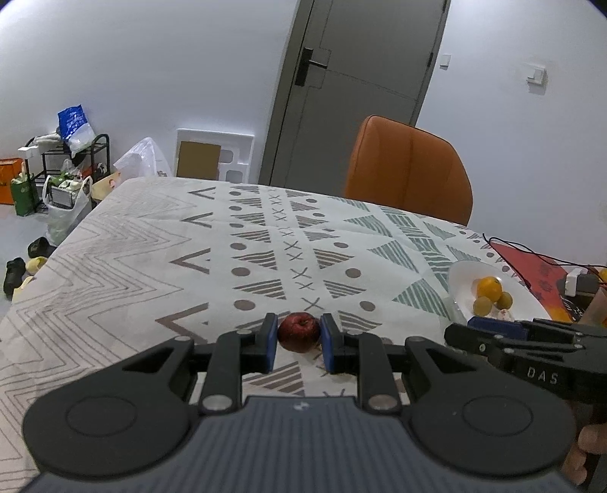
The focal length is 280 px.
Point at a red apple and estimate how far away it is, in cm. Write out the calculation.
Pixel: (298, 331)
Endpoints: (298, 312), (298, 352)
Apparent size = 352 - 312 = 40 px
True size ≈ 2.0 cm
Depth = focal length × true size / apparent size = 280 × 2.0 / 40 = 14.0 cm
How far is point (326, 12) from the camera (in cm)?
111.8
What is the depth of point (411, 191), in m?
0.80
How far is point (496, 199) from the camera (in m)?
0.97
